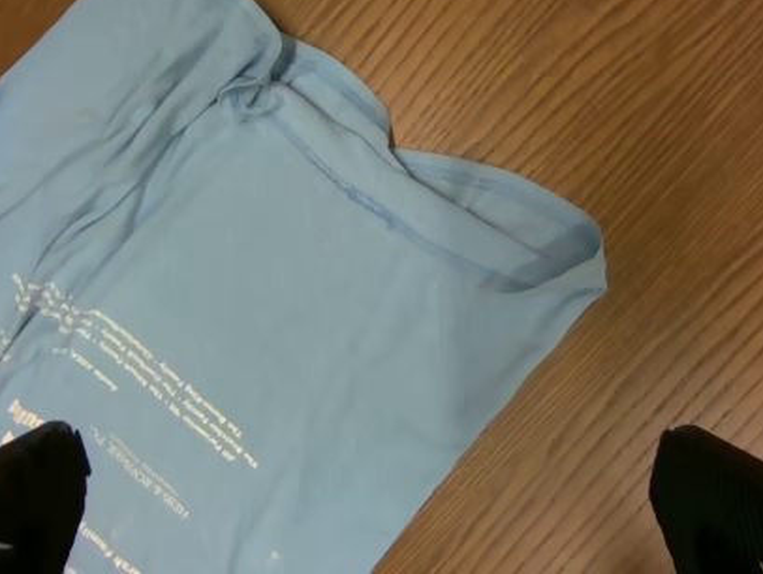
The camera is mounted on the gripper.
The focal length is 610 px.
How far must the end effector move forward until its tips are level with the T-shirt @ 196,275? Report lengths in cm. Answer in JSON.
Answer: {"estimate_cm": 28.8}
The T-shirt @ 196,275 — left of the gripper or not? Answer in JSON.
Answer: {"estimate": true}
